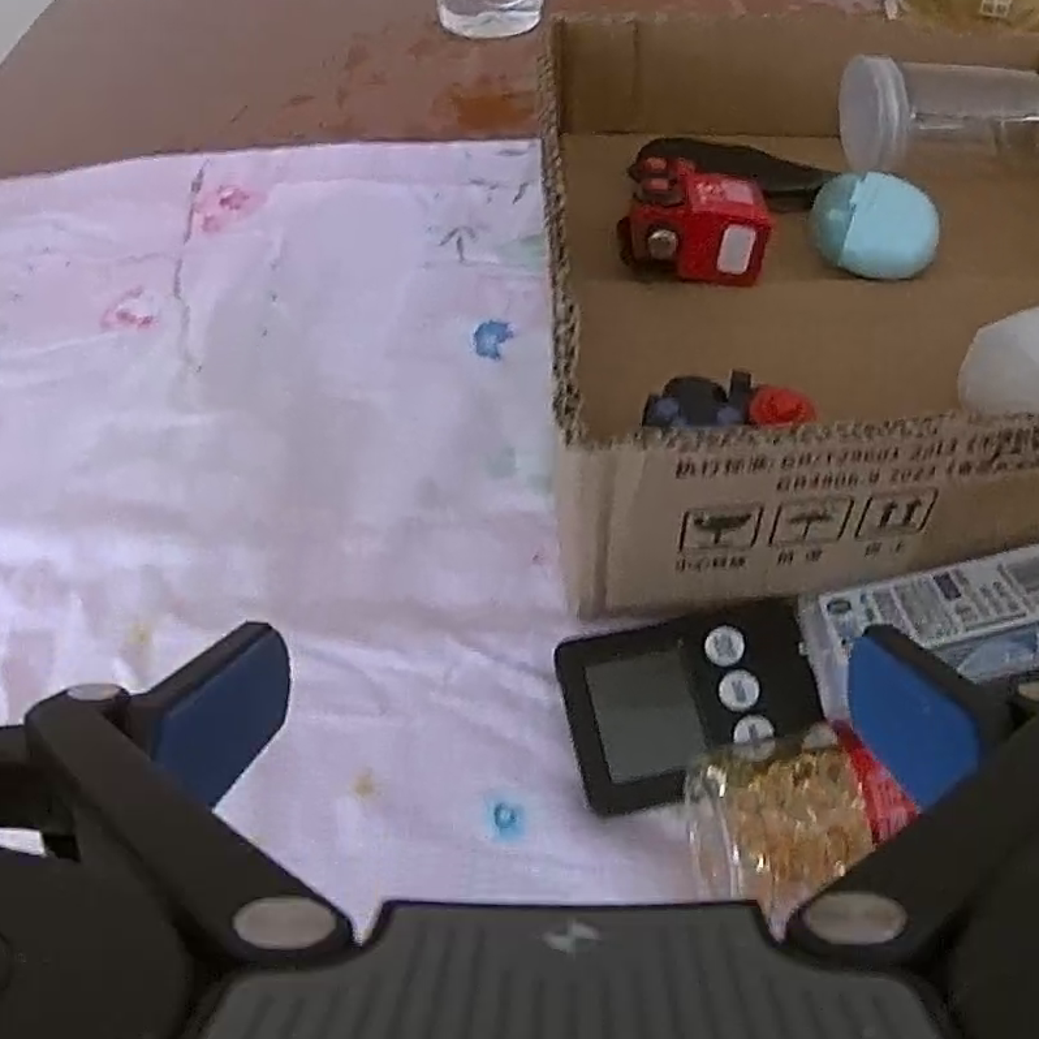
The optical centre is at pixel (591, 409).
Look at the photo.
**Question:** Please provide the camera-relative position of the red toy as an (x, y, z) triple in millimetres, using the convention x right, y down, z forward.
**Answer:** [42, -63, 328]

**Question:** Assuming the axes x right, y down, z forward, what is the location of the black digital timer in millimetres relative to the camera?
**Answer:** [24, 75, 247]

